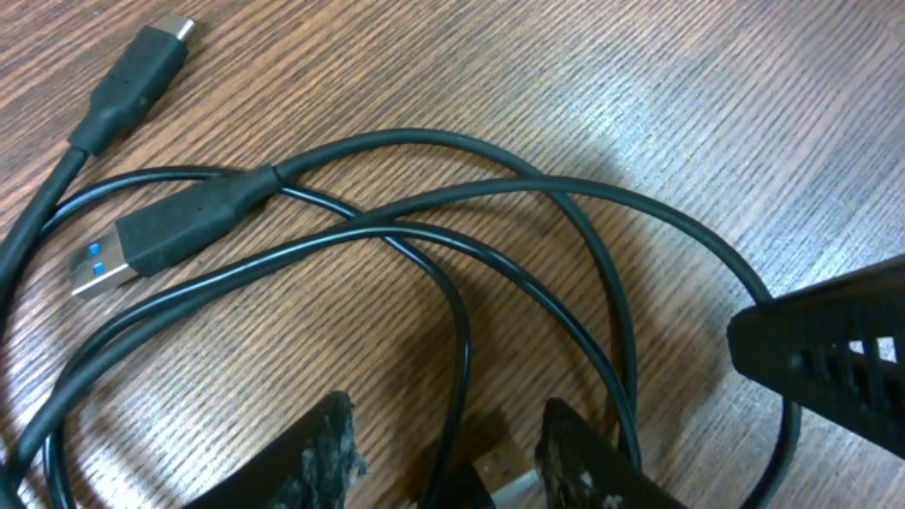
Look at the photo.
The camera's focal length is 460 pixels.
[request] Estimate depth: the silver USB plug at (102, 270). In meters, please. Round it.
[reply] about 0.10 meters
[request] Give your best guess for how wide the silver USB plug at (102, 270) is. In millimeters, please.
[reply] about 13 millimeters
